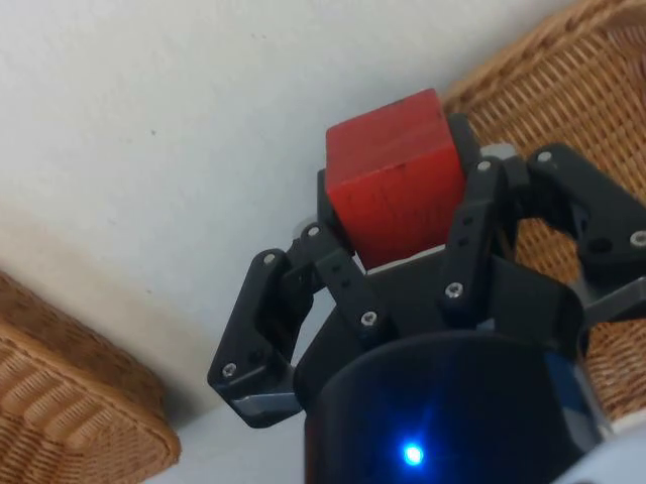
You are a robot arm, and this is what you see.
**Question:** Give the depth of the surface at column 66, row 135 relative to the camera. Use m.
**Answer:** approx. 0.408 metres

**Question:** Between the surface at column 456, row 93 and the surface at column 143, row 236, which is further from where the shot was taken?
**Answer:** the surface at column 143, row 236

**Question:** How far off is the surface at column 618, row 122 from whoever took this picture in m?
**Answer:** approx. 0.373 metres

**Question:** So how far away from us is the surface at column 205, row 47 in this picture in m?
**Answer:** approx. 0.366 metres

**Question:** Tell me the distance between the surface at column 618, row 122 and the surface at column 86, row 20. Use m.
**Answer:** approx. 0.320 metres

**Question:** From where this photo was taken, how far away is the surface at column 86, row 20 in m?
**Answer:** approx. 0.360 metres

